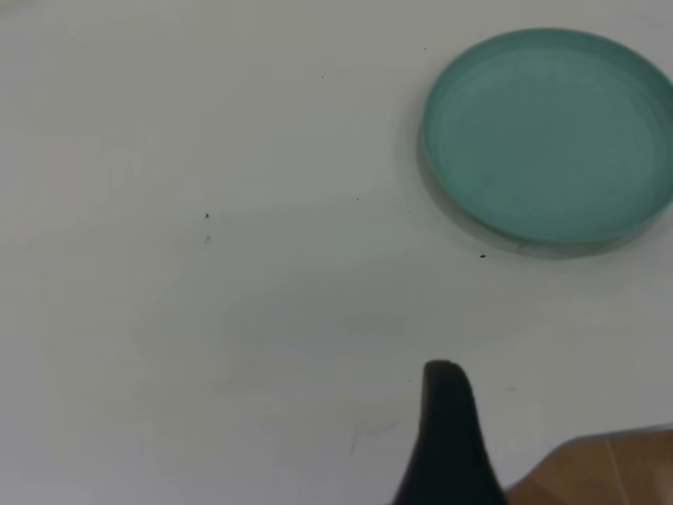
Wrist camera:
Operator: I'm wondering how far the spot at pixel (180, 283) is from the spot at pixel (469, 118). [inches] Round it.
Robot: Around 10 inches.
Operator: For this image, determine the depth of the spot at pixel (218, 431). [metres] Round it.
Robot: It's 0.42 metres away.
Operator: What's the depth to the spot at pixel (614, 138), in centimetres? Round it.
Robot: Roughly 50 centimetres.
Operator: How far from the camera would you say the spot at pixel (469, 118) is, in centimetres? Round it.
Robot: I'd estimate 52 centimetres.
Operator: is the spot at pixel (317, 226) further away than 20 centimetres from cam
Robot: yep
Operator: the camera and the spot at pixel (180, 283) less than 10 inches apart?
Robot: nope
